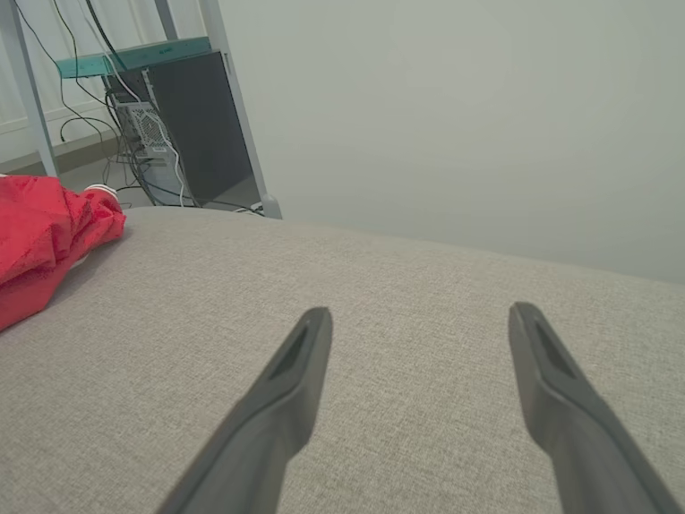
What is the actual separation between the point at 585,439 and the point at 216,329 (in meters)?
0.282

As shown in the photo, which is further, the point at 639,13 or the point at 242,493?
the point at 639,13

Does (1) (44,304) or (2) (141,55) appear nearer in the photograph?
(1) (44,304)

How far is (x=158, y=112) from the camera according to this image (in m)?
1.113

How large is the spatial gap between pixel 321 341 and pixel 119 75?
3.926 ft

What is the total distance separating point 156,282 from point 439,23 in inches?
17.65

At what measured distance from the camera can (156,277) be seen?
406 mm

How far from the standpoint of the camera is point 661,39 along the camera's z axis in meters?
0.416

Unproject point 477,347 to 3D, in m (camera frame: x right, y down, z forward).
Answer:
(0.081, 0.055, 0.258)

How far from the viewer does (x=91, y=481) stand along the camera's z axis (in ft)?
0.747

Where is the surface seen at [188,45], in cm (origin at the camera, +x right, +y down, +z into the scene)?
(-38.1, -53.0, 114.8)

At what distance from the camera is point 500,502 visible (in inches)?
6.93

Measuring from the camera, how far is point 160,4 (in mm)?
1329

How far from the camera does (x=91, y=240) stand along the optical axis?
431 mm

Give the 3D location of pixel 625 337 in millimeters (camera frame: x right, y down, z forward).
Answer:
(172, 50, 248)

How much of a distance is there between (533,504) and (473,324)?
120mm

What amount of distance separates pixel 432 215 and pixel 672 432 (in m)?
0.529

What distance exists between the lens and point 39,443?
0.256m

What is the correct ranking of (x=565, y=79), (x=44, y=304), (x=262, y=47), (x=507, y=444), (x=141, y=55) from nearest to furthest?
(x=507, y=444), (x=44, y=304), (x=565, y=79), (x=262, y=47), (x=141, y=55)

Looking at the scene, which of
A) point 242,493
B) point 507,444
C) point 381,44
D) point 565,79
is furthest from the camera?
point 381,44

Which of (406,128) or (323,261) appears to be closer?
(323,261)

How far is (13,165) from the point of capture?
1.758 meters

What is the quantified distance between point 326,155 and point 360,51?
0.617ft
